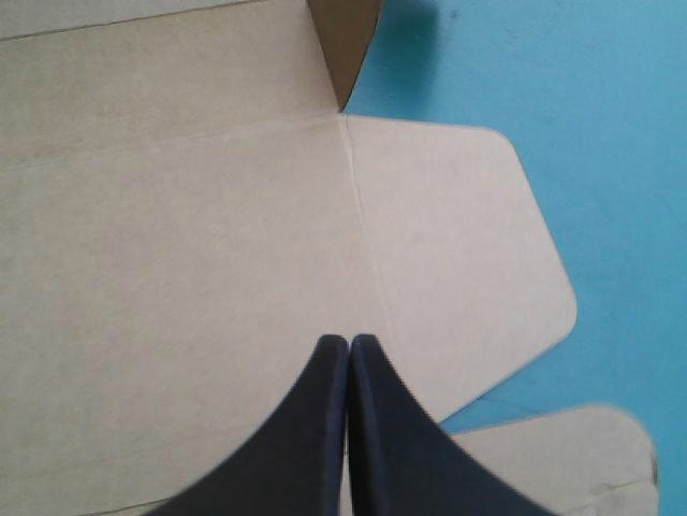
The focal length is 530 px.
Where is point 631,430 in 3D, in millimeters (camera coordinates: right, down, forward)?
(138, 94, 255)

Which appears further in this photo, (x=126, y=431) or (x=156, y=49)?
(x=156, y=49)

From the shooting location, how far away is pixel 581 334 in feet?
0.90

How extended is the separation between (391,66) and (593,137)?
13.6cm

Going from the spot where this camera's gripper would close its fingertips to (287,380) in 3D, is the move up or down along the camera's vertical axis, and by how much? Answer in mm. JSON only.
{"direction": "down", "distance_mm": 38}

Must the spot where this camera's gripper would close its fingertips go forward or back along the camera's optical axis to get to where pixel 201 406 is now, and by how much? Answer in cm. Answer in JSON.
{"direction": "forward", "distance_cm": 12.3}

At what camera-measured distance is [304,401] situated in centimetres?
8.9

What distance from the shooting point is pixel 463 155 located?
32.2 cm

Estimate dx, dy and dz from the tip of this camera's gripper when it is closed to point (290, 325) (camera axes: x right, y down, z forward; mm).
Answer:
(-27, 14, 143)

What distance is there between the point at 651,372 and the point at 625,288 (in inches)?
1.76

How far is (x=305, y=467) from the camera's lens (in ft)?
0.23

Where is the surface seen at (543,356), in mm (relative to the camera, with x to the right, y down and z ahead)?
(101, 62, 268)

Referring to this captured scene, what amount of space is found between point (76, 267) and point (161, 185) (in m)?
0.06

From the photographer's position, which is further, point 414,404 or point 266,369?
point 266,369

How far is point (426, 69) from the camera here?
35.3cm

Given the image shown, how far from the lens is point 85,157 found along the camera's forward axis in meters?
0.30

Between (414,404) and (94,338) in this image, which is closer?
(414,404)

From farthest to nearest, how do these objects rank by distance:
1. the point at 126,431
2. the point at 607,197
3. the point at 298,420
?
1. the point at 607,197
2. the point at 126,431
3. the point at 298,420

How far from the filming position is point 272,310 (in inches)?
10.55

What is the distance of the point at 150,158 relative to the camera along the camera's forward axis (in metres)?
0.30

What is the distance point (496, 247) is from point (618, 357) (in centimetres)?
8.1

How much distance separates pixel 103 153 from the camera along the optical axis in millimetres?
305

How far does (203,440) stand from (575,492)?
16.9 cm

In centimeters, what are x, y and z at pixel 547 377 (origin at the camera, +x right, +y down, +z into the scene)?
(10.1, 7.1, 26.3)

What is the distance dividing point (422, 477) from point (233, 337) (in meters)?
0.20

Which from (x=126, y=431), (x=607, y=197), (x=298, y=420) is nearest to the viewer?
(x=298, y=420)

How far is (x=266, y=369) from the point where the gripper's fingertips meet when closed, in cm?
14.1
